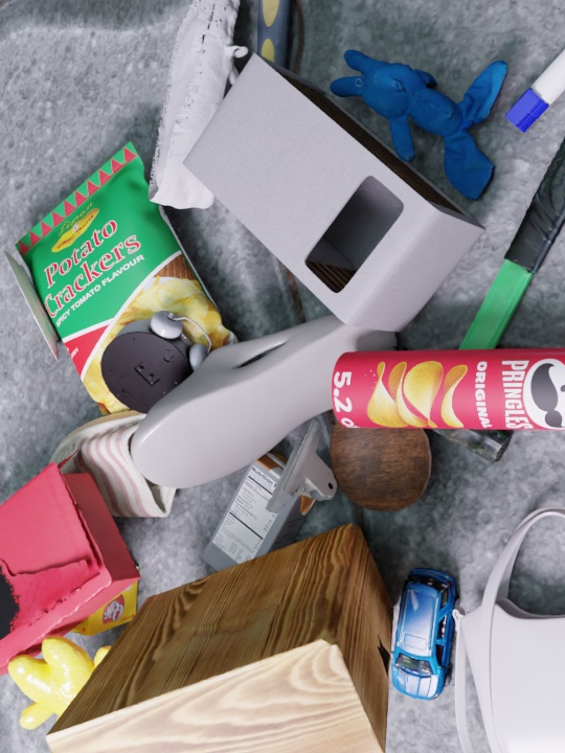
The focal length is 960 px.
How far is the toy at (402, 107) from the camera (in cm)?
84.3
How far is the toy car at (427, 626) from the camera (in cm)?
87.1
